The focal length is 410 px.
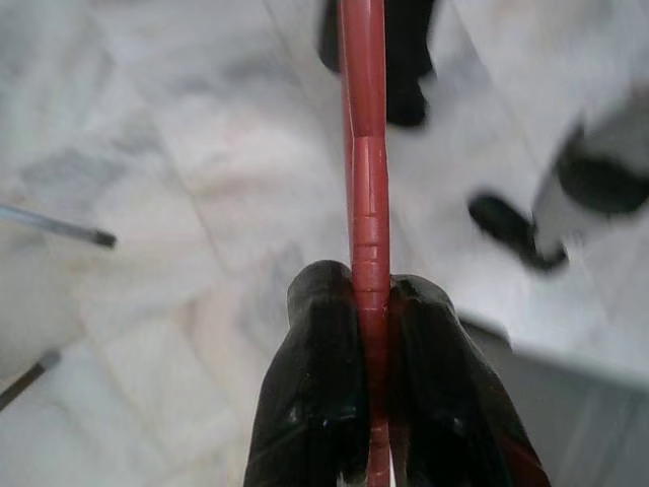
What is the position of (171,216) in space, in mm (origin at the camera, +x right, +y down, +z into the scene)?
(-276, -50, 728)

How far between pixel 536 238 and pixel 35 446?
90.9cm

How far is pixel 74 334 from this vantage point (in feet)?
2.362

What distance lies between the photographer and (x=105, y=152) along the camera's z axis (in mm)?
766

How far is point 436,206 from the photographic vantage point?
72.0cm

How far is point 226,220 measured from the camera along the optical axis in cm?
72.4

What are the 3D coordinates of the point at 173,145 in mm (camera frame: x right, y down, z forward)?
(-282, -183, 752)

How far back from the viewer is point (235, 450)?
68.9 cm

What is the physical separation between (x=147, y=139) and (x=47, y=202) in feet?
0.730

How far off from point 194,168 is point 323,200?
0.243m

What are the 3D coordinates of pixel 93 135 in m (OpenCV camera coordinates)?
(-0.445, -0.209, 0.777)

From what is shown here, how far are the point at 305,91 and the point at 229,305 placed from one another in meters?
0.413

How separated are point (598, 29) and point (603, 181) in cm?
61.6

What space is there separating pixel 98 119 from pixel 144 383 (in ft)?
1.651

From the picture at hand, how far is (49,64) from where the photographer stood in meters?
0.807

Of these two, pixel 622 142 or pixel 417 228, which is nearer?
pixel 622 142

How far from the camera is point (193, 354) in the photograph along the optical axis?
706 mm

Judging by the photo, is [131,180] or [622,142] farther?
[131,180]

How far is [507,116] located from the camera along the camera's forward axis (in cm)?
73.8

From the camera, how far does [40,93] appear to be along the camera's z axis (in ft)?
2.627
